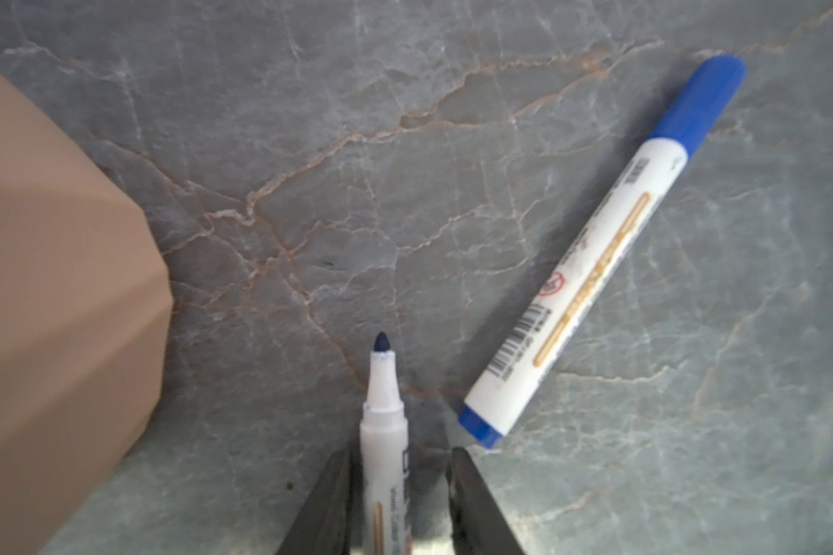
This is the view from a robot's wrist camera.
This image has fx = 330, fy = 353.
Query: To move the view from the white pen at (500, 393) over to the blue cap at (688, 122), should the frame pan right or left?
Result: right
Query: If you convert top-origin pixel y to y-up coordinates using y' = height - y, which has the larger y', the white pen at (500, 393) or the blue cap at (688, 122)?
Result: the blue cap
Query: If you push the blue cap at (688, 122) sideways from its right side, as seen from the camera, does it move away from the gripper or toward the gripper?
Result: toward the gripper
